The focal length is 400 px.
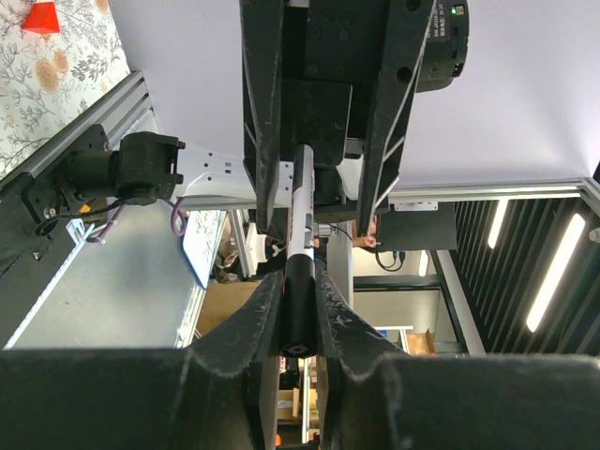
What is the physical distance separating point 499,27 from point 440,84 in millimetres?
518

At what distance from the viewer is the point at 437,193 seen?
91.9 centimetres

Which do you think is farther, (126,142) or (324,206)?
(324,206)

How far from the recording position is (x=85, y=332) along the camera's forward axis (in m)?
0.564

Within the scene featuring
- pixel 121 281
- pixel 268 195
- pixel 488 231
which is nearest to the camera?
pixel 268 195

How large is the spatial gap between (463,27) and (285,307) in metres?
0.241

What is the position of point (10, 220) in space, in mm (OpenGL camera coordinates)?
(-316, 5, -439)

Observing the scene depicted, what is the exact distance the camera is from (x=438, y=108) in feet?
2.636

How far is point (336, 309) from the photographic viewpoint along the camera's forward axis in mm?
101

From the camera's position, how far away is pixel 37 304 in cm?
47.2

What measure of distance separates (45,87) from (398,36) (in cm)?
49.2

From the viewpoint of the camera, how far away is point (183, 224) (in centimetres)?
92.6

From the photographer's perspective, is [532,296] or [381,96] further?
[532,296]

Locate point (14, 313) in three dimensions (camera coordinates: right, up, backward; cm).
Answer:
(-31.0, -9.6, -43.5)

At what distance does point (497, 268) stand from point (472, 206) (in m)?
0.680

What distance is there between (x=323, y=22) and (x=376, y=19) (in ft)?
0.087

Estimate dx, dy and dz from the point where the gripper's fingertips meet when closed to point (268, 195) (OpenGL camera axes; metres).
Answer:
(-0.013, 0.034, -0.039)

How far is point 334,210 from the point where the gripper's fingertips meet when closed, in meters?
0.443

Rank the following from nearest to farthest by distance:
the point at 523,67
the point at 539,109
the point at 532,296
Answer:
the point at 523,67, the point at 539,109, the point at 532,296

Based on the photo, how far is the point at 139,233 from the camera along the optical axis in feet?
2.422

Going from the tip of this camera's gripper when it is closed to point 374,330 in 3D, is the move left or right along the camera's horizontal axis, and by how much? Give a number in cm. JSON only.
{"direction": "right", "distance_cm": 1.7}

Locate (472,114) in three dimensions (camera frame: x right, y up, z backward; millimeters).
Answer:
(350, 223, -810)

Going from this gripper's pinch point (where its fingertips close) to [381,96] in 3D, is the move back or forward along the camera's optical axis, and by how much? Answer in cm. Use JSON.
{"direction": "forward", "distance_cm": 4.2}

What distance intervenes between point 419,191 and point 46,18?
0.745 m

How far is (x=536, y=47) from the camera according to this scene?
0.724 m

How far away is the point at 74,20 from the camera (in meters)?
0.572

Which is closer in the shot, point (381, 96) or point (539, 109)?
point (381, 96)
